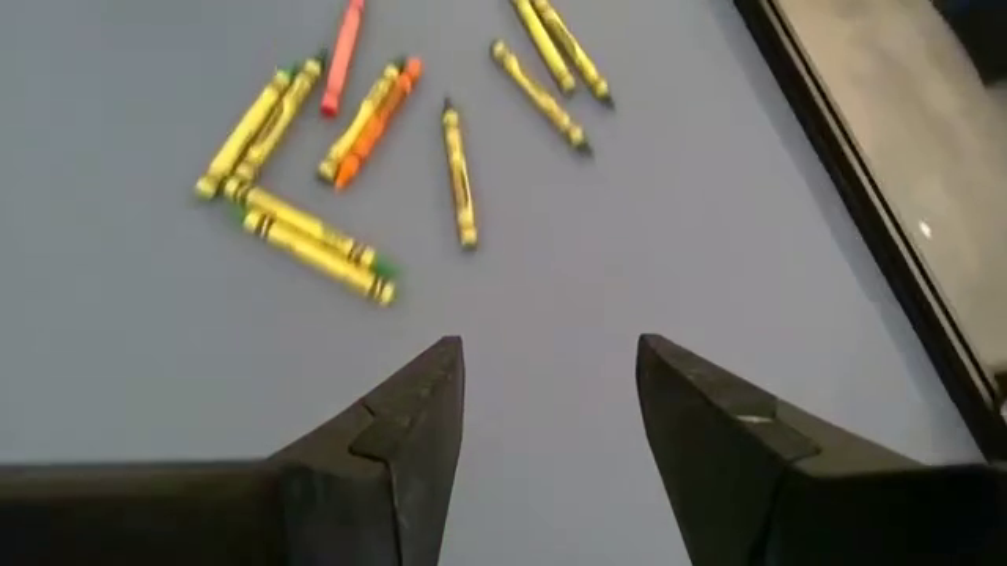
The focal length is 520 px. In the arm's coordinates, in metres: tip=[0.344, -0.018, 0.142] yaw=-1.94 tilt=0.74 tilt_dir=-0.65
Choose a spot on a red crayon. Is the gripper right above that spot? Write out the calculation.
Red crayon: pixel (343, 46)
Going straight down, the gripper lands at: (447, 421)
Error right in the picture ≈ -0.069 m
Error up in the picture ≈ 0.198 m
Picture right, in the arm's axes = (cos(yaw), sin(yaw)) = (cos(-1.94), sin(-1.94)) = (-0.361, -0.933)
Picture up, in the arm's axes = (-sin(yaw), cos(yaw)) = (0.933, -0.361)
Move = error right · picture right + error up · picture up = -0.069 · (-0.361, -0.933) + 0.198 · (0.933, -0.361) = (0.210, -0.007) m
Target = tip + move = (0.344, -0.018) + (0.210, -0.007) = (0.554, -0.025) m
Length of the move = √(0.210² + (-0.007)²) = 0.210 m
Lined up (within 0.02 m)? 0.210 ≥ 0.02, so no
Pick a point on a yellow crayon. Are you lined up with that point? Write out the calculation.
Yellow crayon: pixel (277, 233)
Going straight down, the gripper lands at: (447, 421)
Error right in the picture ≈ -0.087 m
Error up in the picture ≈ 0.084 m
Picture right, in the arm's axes = (cos(yaw), sin(yaw)) = (cos(-1.94), sin(-1.94)) = (-0.361, -0.933)
Picture up, in the arm's axes = (-sin(yaw), cos(yaw)) = (0.933, -0.361)
Move = error right · picture right + error up · picture up = -0.087 · (-0.361, -0.933) + 0.084 · (0.933, -0.361) = (0.110, 0.051) m
Target = tip + move = (0.344, -0.018) + (0.110, 0.051) = (0.454, 0.033) m
Length of the move = √(0.110² + 0.051²) = 0.121 m
Lined up (within 0.02 m)? 0.121 ≥ 0.02, so no
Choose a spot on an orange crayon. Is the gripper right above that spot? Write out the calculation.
Orange crayon: pixel (411, 73)
Going straight down, the gripper lands at: (447, 421)
Error right in the picture ≈ -0.031 m
Error up in the picture ≈ 0.191 m
Picture right, in the arm's axes = (cos(yaw), sin(yaw)) = (cos(-1.94), sin(-1.94)) = (-0.361, -0.933)
Picture up, in the arm's axes = (-sin(yaw), cos(yaw)) = (0.933, -0.361)
Move = error right · picture right + error up · picture up = -0.031 · (-0.361, -0.933) + 0.191 · (0.933, -0.361) = (0.189, -0.040) m
Target = tip + move = (0.344, -0.018) + (0.189, -0.040) = (0.533, -0.058) m
Length of the move = √(0.189² + (-0.040)²) = 0.193 m
Lined up (within 0.02 m)? 0.193 ≥ 0.02, so no
